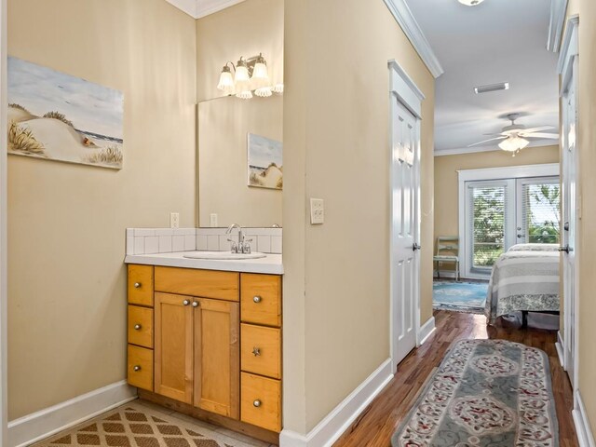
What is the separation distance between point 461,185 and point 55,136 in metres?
7.41

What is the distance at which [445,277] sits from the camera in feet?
25.9

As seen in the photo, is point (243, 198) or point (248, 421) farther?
point (243, 198)

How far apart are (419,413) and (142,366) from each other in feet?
5.17

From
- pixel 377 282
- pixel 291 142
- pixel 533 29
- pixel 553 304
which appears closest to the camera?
pixel 291 142

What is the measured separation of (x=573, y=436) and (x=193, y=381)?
1.90 metres

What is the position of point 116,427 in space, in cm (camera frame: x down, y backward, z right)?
(104, -201, -92)

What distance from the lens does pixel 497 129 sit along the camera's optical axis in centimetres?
660

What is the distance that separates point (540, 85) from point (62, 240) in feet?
16.3

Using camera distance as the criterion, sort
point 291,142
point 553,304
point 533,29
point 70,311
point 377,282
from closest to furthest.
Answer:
point 291,142
point 70,311
point 377,282
point 533,29
point 553,304

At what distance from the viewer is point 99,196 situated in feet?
7.21

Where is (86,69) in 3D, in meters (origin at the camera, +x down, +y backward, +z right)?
(-0.83, -2.13, -1.14)

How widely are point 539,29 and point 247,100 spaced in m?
2.53

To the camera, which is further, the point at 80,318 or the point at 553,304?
the point at 553,304

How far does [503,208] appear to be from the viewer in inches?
297

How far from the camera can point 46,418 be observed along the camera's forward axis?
76.4 inches

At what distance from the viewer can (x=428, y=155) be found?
3.81 meters

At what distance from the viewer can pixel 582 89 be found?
6.52ft

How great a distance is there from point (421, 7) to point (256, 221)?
2002mm

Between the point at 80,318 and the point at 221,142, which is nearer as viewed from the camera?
the point at 80,318

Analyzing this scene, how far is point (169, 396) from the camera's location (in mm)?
2129

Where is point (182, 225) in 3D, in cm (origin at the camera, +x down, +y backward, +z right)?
(2, -275, -80)

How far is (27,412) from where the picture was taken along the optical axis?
1.88m
